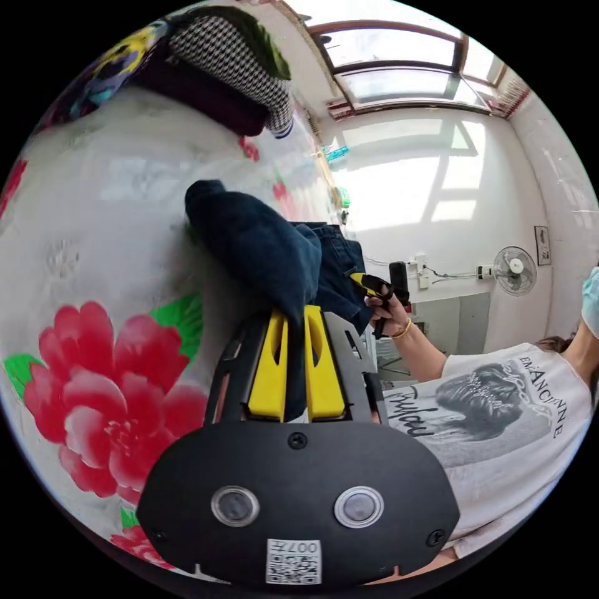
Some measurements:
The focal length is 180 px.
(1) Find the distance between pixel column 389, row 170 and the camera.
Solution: 118.2 cm
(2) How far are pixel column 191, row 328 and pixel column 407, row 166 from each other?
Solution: 189.2 cm
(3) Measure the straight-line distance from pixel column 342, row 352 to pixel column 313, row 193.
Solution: 78.5 cm
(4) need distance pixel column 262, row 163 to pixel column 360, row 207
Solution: 136.5 cm
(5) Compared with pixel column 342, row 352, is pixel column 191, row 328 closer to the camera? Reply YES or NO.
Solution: NO
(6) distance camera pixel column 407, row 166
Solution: 109.7 cm
